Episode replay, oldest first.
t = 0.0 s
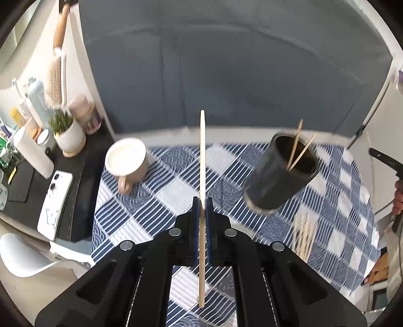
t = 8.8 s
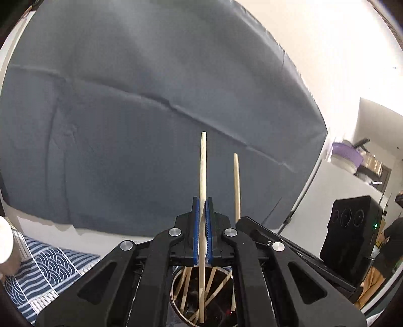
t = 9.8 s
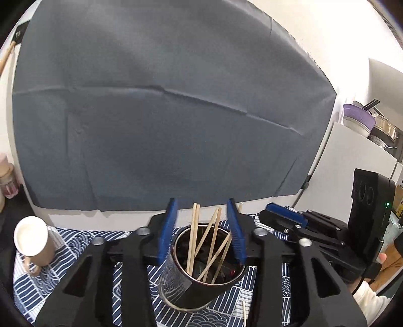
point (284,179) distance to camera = 61.7 centimetres
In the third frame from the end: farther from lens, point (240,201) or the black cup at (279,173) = point (240,201)
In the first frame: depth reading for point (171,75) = 31.8 centimetres
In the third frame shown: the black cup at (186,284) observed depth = 13.7 centimetres
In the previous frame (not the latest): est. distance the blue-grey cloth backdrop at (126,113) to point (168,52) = 12.4 centimetres
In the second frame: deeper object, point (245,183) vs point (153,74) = point (245,183)
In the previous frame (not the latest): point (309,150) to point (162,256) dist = 72.6 centimetres
